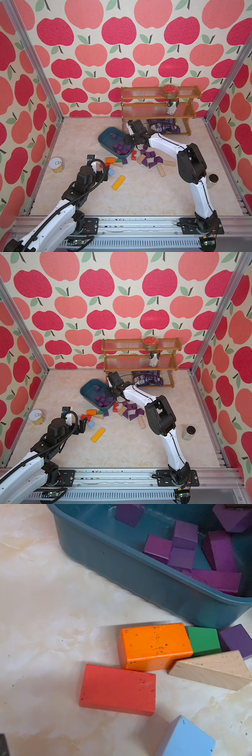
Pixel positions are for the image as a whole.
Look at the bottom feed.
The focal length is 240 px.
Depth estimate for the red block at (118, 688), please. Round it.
19 cm

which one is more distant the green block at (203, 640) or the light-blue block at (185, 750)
the green block

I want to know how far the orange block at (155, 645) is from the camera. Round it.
20 cm

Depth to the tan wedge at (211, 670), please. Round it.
20 cm

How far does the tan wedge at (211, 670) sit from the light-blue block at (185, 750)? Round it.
6 cm

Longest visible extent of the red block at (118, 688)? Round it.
6 cm

